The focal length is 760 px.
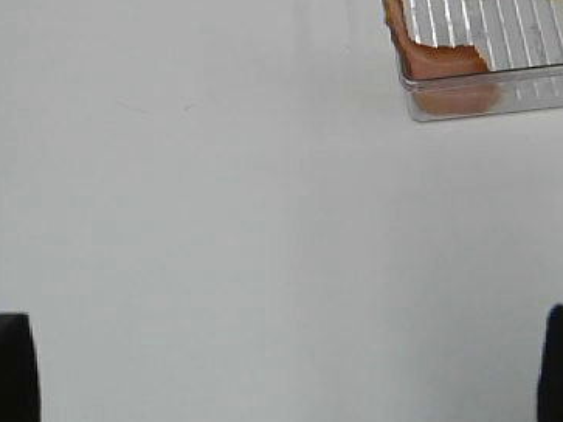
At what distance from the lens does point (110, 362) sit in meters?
0.429

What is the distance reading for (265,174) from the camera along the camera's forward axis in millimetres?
467

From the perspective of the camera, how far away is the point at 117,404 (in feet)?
1.371

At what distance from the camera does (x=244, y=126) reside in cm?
48.3

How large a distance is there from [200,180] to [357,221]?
100 millimetres

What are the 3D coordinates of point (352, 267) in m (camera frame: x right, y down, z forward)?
(0.040, 0.032, 0.433)

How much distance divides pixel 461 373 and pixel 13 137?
316mm

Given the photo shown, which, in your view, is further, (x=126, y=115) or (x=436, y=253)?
(x=126, y=115)

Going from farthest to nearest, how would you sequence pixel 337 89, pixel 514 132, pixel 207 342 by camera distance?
pixel 337 89, pixel 514 132, pixel 207 342

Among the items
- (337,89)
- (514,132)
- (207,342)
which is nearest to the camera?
(207,342)

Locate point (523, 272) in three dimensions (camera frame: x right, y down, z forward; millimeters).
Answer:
(131, 33, 418)

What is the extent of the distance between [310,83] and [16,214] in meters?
0.202

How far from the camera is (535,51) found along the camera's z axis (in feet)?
1.562

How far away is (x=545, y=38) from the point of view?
1.574ft

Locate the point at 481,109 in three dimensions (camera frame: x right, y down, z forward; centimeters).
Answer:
(12.1, -6.1, 45.8)

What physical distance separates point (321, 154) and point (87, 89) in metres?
0.168

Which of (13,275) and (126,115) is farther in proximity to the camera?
(126,115)

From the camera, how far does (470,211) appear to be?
438mm

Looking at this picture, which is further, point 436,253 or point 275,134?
point 275,134

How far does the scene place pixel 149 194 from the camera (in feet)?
1.546

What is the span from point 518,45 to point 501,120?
56mm

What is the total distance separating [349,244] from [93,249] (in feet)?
0.501

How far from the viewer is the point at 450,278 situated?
42.2cm
